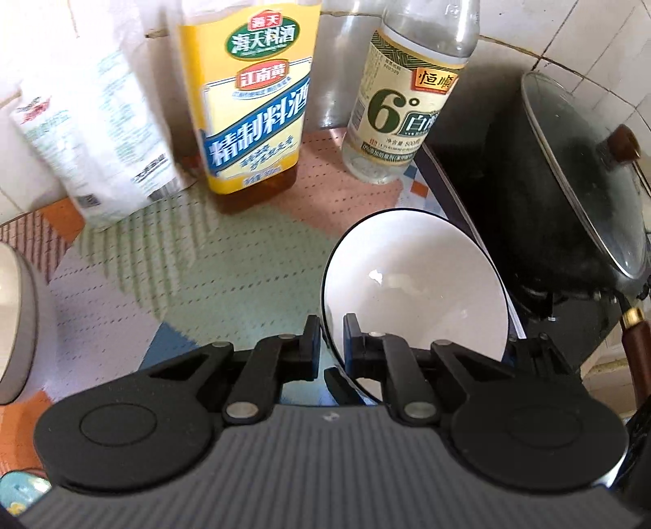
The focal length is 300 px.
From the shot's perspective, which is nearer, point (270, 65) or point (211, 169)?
point (270, 65)

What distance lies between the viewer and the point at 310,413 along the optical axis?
0.197 ft

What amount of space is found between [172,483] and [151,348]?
0.601 ft

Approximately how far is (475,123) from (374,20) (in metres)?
0.225

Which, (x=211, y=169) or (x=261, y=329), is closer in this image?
(x=211, y=169)

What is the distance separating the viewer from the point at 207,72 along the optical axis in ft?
0.383

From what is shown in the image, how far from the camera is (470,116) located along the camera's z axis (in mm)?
330

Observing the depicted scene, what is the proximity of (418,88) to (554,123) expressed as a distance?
232 mm

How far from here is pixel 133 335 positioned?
0.609 ft

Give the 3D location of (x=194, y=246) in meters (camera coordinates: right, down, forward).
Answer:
(-0.104, -0.004, 0.222)

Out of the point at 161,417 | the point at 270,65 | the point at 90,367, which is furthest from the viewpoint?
the point at 90,367

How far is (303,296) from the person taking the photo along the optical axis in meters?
0.222

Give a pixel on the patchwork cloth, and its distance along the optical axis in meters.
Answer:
[212, 268], 0.217 meters

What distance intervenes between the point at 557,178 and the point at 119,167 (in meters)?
0.326

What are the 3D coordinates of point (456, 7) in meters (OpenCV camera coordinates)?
(0.077, -0.147, 0.126)

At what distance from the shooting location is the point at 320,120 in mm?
278

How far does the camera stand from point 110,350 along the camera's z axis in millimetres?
176

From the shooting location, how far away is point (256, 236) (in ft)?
0.767
